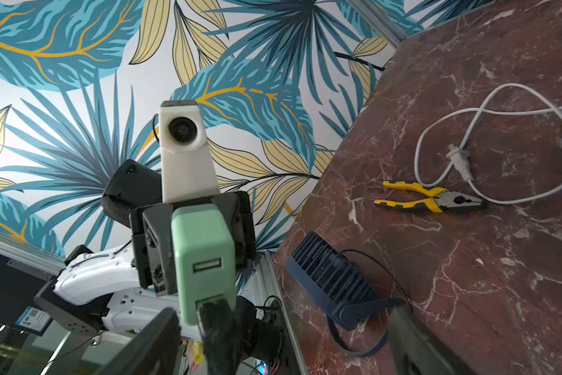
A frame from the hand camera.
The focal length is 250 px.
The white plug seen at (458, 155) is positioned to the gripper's right.
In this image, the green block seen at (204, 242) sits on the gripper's left.
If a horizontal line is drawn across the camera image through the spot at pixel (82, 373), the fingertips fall above it.
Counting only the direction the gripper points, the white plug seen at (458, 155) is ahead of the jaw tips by 26.9 centimeters.
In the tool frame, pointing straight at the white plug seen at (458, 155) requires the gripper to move down.
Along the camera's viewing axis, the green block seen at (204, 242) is 10.9 centimeters out.
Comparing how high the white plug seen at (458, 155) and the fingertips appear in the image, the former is higher.
